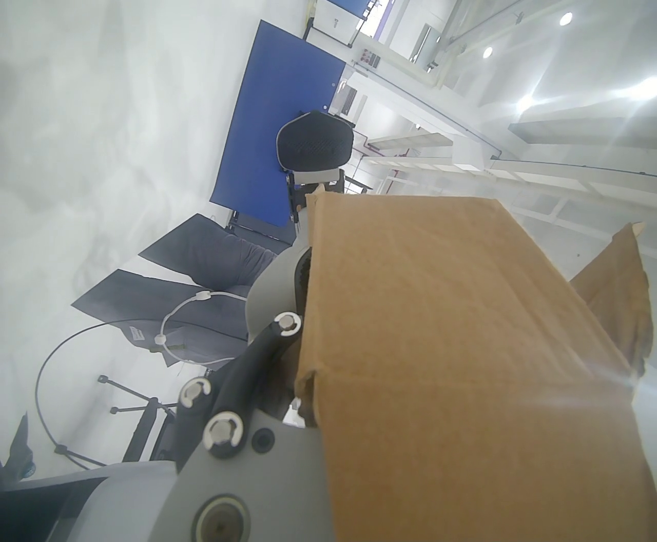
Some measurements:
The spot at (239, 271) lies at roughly 79.2 cm from the camera.
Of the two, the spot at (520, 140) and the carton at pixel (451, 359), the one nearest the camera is the carton at pixel (451, 359).
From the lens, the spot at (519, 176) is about 508.7 cm away.
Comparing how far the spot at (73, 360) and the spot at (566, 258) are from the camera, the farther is the spot at (566, 258).
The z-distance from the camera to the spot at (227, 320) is 69.8 cm.
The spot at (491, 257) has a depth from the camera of 8.9 cm.
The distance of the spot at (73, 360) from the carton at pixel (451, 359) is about 200.2 cm.
